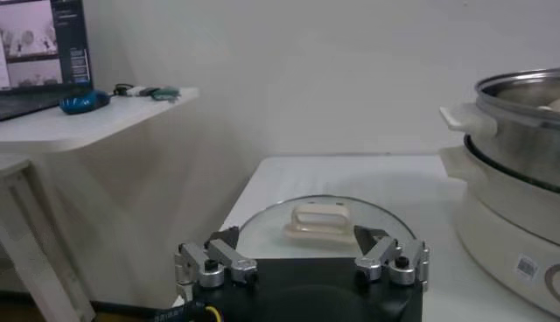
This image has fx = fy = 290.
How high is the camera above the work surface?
The camera is at 30.0 centimeters.
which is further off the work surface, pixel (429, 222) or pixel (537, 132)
Pixel (537, 132) is higher.
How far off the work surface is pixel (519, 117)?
It's 20.6 centimeters up.
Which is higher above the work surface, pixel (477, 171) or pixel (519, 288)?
Pixel (477, 171) is higher.
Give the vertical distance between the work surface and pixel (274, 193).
Its height is 0.0 centimeters.
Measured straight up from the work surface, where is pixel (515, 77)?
It's 21.3 centimeters up.
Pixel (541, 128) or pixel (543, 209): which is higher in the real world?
Pixel (541, 128) is higher.
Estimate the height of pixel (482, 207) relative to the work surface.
It's 8.5 centimeters up.
